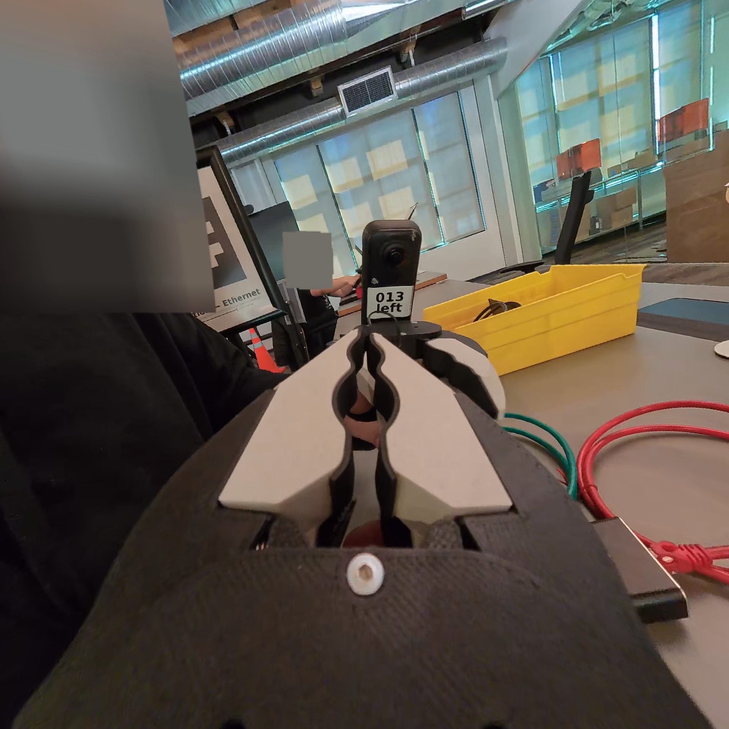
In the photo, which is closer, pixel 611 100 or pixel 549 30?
pixel 549 30

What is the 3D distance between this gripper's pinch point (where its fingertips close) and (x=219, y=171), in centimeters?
56.9

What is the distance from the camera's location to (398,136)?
463.2 centimetres

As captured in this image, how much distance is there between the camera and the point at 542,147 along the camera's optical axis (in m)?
4.587

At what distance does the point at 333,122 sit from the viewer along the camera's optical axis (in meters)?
3.978

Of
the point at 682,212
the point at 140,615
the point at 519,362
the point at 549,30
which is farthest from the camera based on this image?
the point at 549,30

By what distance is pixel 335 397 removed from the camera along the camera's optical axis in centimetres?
9.4

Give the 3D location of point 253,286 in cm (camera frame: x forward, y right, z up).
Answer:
(59.7, -21.7, 15.1)

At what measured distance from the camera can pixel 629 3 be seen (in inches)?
144.11

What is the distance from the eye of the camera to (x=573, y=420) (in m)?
0.338

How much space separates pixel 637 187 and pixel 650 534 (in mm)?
6210

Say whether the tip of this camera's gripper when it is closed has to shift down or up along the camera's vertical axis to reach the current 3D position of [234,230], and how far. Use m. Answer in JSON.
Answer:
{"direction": "up", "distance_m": 0.234}

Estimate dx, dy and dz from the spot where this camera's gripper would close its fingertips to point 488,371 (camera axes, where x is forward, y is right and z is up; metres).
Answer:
(0.014, 0.067, -0.019)

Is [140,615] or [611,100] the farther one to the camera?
[611,100]

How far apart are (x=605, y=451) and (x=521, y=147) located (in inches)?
222.63

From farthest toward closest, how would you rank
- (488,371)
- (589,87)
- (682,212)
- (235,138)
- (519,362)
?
1. (589,87)
2. (235,138)
3. (682,212)
4. (519,362)
5. (488,371)

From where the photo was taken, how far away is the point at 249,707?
3.7 centimetres

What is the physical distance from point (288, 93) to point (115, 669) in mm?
5386

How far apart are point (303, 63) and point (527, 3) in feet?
8.664

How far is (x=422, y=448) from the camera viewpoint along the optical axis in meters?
0.077

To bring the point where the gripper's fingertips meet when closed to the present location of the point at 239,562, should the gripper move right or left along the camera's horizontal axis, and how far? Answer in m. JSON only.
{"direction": "left", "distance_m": 0.021}

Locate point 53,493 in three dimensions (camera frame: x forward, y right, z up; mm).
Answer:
(190, -193, -80)

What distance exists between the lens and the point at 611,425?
11.13 inches

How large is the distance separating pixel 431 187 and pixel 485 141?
3.279 feet

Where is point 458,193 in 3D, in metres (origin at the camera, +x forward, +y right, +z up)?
(4.969, 1.527, 2.773)

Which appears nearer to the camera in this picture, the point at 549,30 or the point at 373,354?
the point at 373,354

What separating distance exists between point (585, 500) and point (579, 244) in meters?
5.897
